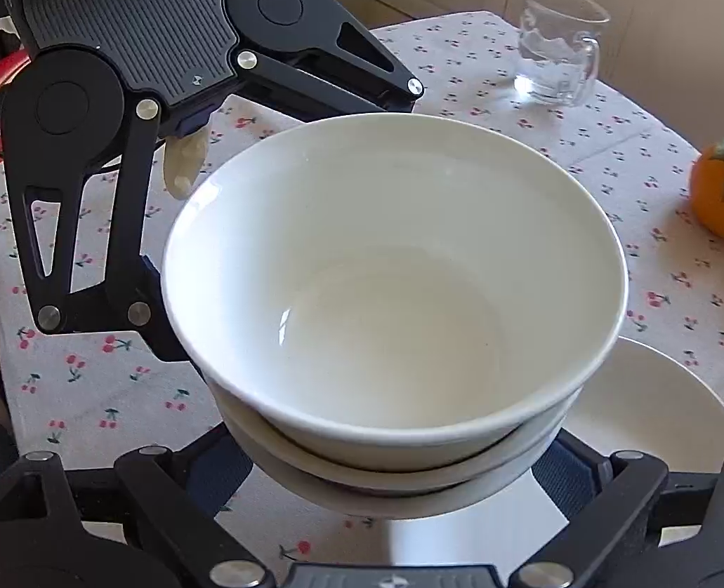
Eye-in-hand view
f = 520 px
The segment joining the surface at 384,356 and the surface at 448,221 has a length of 4.3 centimetres.
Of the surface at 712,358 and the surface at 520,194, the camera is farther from the surface at 712,358.
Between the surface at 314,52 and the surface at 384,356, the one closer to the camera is the surface at 384,356.
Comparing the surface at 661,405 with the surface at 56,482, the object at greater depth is the surface at 661,405.
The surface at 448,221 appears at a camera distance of 15.0 centimetres.
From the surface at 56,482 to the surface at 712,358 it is 34.9 centimetres.
